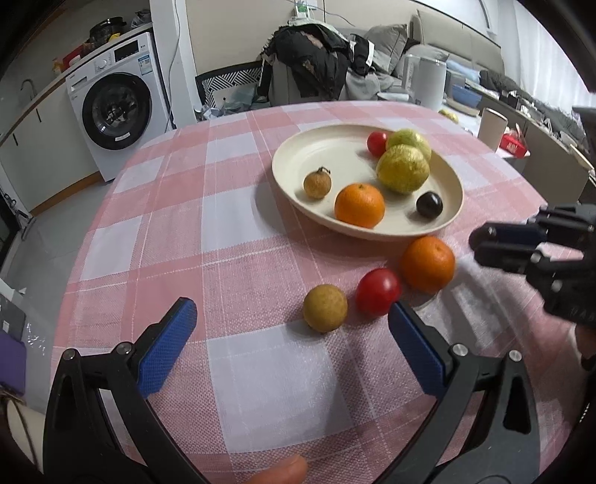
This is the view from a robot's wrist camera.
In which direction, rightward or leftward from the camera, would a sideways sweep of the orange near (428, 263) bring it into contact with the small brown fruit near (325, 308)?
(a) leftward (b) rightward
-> (a) leftward
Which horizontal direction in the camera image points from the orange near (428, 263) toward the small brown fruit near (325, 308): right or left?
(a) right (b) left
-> (b) left
